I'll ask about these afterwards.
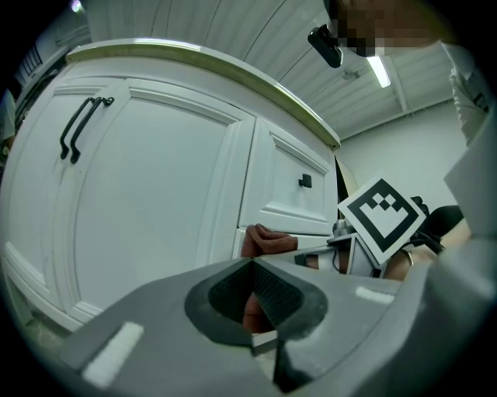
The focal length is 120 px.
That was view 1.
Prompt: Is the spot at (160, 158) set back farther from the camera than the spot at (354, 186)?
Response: no

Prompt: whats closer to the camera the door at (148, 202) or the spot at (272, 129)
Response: the door at (148, 202)

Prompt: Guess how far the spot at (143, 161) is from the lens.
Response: approx. 0.126 m

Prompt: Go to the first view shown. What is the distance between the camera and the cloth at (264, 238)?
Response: approx. 0.139 m

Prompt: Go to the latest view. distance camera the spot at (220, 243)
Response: approx. 0.158 m

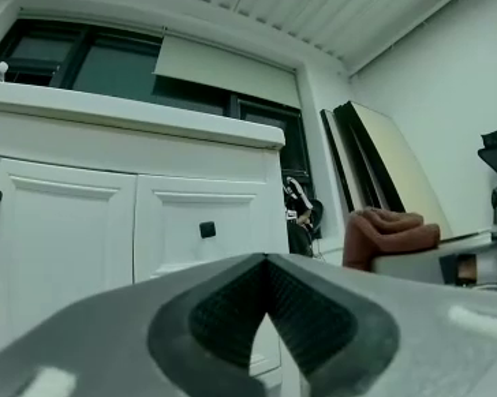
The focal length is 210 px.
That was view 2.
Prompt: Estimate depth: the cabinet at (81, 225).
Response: approx. 0.333 m

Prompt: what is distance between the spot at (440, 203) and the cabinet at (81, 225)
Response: approx. 2.723 m

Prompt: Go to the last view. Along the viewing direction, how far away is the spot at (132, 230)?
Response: approx. 0.372 m

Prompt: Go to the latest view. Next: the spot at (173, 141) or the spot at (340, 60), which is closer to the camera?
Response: the spot at (173, 141)

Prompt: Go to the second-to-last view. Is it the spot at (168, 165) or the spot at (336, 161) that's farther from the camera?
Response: the spot at (336, 161)

